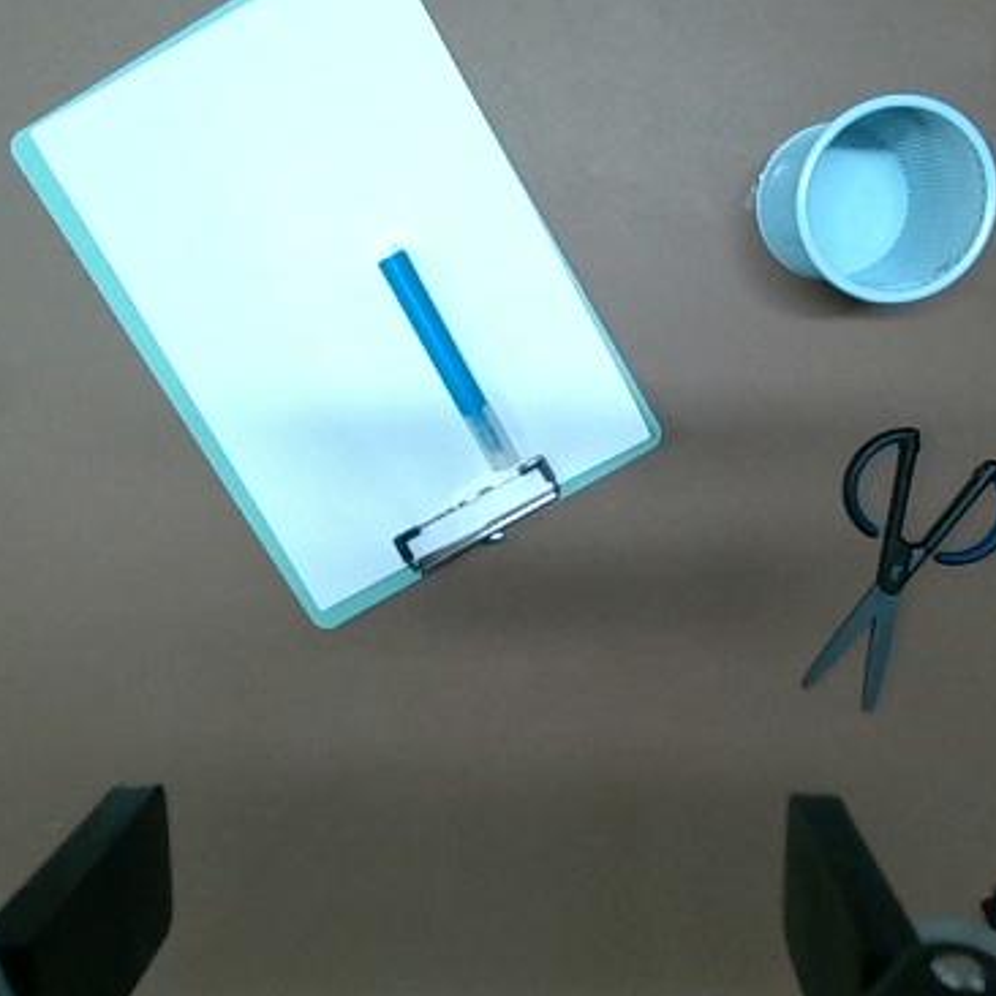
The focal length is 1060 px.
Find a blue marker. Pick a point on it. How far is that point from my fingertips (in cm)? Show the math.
Where the fingertips would meet: pixel (486, 821), depth ≈ 16.4 cm
Blue marker: pixel (401, 276), depth ≈ 54.5 cm
Ahead = object depth - fingertip depth = 54.5 - 16.4 = 38.1 cm
Right of the fingertips ≈ -6.9 cm
Down from the fingertips ≈ -14.3 cm
Total distance = √(ahead² + right² + down²) = √(38.1² + (-6.9)² + (-14.3)²) = 41.3 cm
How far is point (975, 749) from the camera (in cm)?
60.9
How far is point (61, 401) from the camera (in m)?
0.569
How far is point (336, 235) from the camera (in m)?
0.553
